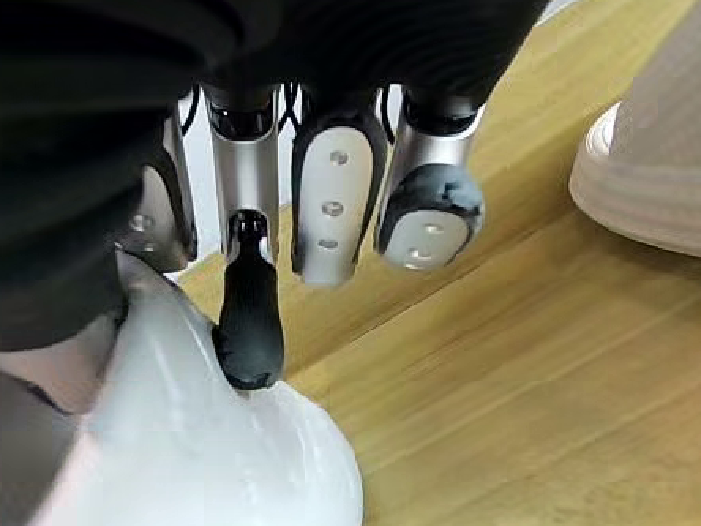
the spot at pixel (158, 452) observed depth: 6.5 centimetres
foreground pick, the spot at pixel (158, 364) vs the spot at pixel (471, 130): The spot at pixel (158, 364)
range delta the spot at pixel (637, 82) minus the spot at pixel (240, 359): 5.0 centimetres
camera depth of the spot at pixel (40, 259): 4.8 centimetres
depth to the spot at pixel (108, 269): 6.0 centimetres
